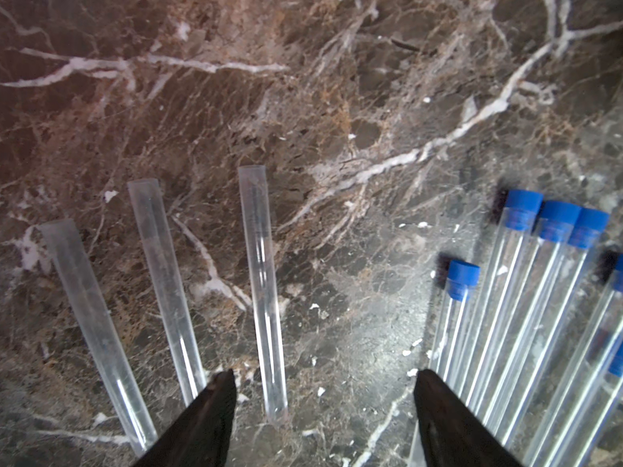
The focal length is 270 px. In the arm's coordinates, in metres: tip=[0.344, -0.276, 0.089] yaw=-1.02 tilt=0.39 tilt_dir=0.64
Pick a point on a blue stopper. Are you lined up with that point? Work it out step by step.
Blue stopper: pixel (591, 223)
Spot straight below the gripper: (326, 307)
Error right in the picture ≈ 0.143 m
Error up in the picture ≈ 0.051 m
Picture right, in the arm's axes = (cos(yaw), sin(yaw)) = (cos(-1.02), sin(-1.02)) = (0.523, -0.852)
Picture up, in the arm's axes = (-sin(yaw), cos(yaw)) = (0.852, 0.523)
Move = error right × picture right + error up × picture up = 0.143 × (0.523, -0.852) + 0.051 × (0.852, 0.523) = (0.118, -0.095) m
New position = tip + move = (0.344, -0.276) + (0.118, -0.095) = (0.462, -0.371) m
Length of the move = √(0.118² + (-0.095)²) = 0.151 m
Lined up (within 0.02 m)? 0.151 ≥ 0.02, so no
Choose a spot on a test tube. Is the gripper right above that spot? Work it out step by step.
Test tube: pixel (59, 232)
Spot straight below the gripper: (326, 307)
Error right in the picture ≈ -0.166 m
Error up in the picture ≈ 0.045 m
Picture right, in the arm's axes = (cos(yaw), sin(yaw)) = (cos(-1.02), sin(-1.02)) = (0.523, -0.852)
Picture up, in the arm's axes = (-sin(yaw), cos(yaw)) = (0.852, 0.523)
Move = error right × picture right + error up × picture up = -0.166 × (0.523, -0.852) + 0.045 × (0.852, 0.523) = (-0.048, 0.165) m
New position = tip + move = (0.344, -0.276) + (-0.048, 0.165) = (0.296, -0.111) m
Length of the move = √((-0.048)² + 0.165²) = 0.172 m
Lined up (within 0.02 m)? 0.172 ≥ 0.02, so no
